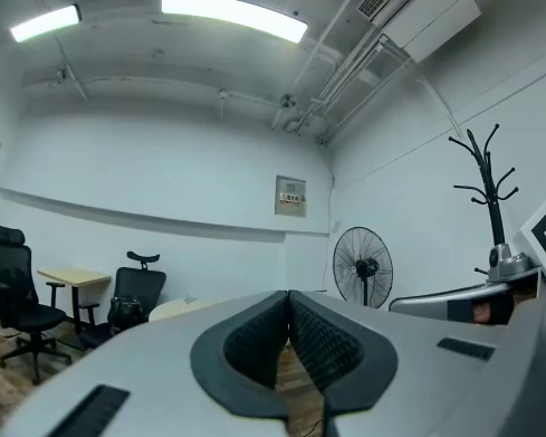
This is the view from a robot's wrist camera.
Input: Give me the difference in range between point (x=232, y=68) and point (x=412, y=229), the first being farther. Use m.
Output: About 0.49 m further away.
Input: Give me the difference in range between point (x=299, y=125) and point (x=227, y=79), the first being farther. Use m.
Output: About 0.60 m further away.
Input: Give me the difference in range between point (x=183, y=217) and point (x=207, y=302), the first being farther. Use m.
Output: About 0.64 m further away.
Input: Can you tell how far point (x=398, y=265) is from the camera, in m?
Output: About 1.53 m.
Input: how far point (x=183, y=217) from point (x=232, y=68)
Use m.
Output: Looks like 2.16 m.
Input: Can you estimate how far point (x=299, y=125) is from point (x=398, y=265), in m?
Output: That's roughly 2.57 m.
